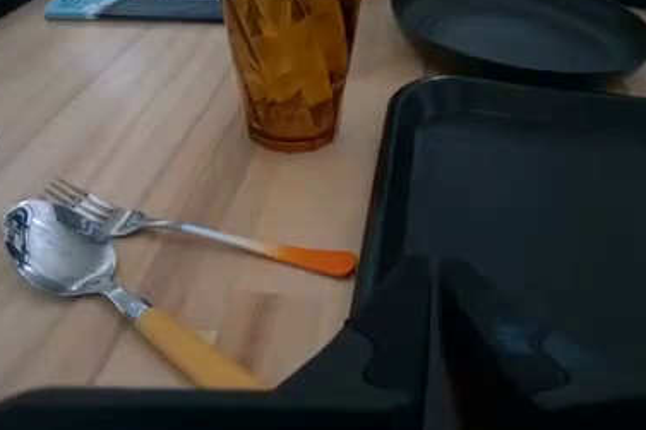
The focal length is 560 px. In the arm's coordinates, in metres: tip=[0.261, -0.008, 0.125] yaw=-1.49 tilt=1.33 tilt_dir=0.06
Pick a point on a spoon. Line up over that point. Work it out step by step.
Spoon: at (96, 281)
Where the gripper would land: below the picture
Gap right in the picture ≈ -0.141 m
Gap up in the picture ≈ 0.113 m
Picture right, in the arm's axes = (cos(yaw), sin(yaw)) = (cos(-1.49), sin(-1.49)) = (0.081, -0.997)
Picture up, in the arm's axes = (-sin(yaw), cos(yaw)) = (0.997, 0.081)
Move = gap right × picture right + gap up × picture up = -0.141 × (0.081, -0.997) + 0.113 × (0.997, 0.081) = (0.101, 0.150) m
Goal = tip + move = (0.261, -0.008) + (0.101, 0.150) = (0.362, 0.142) m
Distance to move = √(0.101² + 0.150²) = 0.181 m
Lined up before the move (within 0.02 m)? 0.181 ≥ 0.02, so no
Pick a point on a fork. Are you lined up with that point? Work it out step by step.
Fork: at (191, 232)
Where the gripper would land: below the picture
Gap right in the picture ≈ -0.109 m
Gap up in the picture ≈ 0.154 m
Picture right, in the arm's axes = (cos(yaw), sin(yaw)) = (cos(-1.49), sin(-1.49)) = (0.081, -0.997)
Picture up, in the arm's axes = (-sin(yaw), cos(yaw)) = (0.997, 0.081)
Move = gap right × picture right + gap up × picture up = -0.109 × (0.081, -0.997) + 0.154 × (0.997, 0.081) = (0.145, 0.121) m
Goal = tip + move = (0.261, -0.008) + (0.145, 0.121) = (0.406, 0.113) m
Distance to move = √(0.145² + 0.121²) = 0.189 m
Lined up (within 0.02 m)? 0.189 ≥ 0.02, so no
